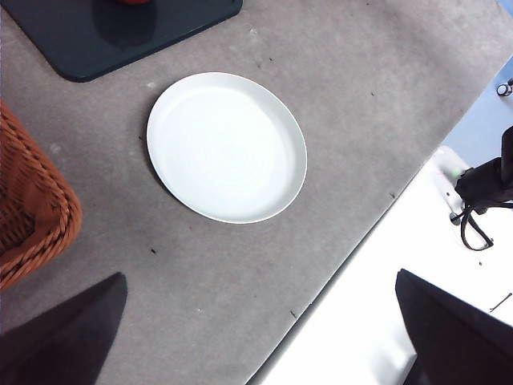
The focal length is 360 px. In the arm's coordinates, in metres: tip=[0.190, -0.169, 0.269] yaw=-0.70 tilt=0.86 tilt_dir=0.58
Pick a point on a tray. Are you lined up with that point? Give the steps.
Tray: at (73, 41)
Spot straight below the gripper: (178, 339)
Error right in the image ≈ -0.144 m
Error up in the image ≈ 0.292 m
Image right, in the arm's axes = (cos(yaw), sin(yaw)) = (cos(-0.70), sin(-0.70)) = (0.765, -0.644)
Image up, in the arm's axes = (-sin(yaw), cos(yaw)) = (0.644, 0.765)
Move = error right × image right + error up × image up = -0.144 × (0.765, -0.644) + 0.292 × (0.644, 0.765) = (0.078, 0.316) m
New position = tip + move = (0.190, -0.169) + (0.078, 0.316) = (0.268, 0.147) m
Length of the move = √(0.078² + 0.316²) = 0.325 m
Lined up (within 0.02 m)? 0.325 ≥ 0.02, so no
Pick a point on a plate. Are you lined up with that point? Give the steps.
Plate: at (226, 146)
Spot straight below the gripper: (178, 339)
Error right in the image ≈ 0.033 m
Error up in the image ≈ 0.208 m
Image right, in the arm's axes = (cos(yaw), sin(yaw)) = (cos(-0.70), sin(-0.70)) = (0.765, -0.644)
Image up, in the arm's axes = (-sin(yaw), cos(yaw)) = (0.644, 0.765)
Move = error right × image right + error up × image up = 0.033 × (0.765, -0.644) + 0.208 × (0.644, 0.765) = (0.159, 0.138) m
New position = tip + move = (0.190, -0.169) + (0.159, 0.138) = (0.349, -0.031) m
Length of the move = √(0.159² + 0.138²) = 0.211 m
Lined up (within 0.02 m)? 0.211 ≥ 0.02, so no
